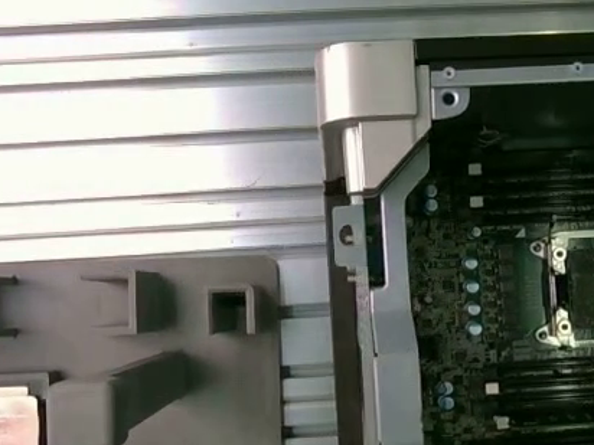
**Question:** What depth does the camera see the slatted table located at 105,115 at? Measure in metres. Answer in JSON.
**Answer:** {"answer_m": 0.404}

**Question:** What depth does the camera see the surface at 302,190 at? Measure in metres. Answer in JSON.
**Answer:** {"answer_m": 0.390}

**Question:** What depth does the camera see the surface at 443,150 at? Measure in metres. Answer in JSON.
**Answer:** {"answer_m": 0.357}

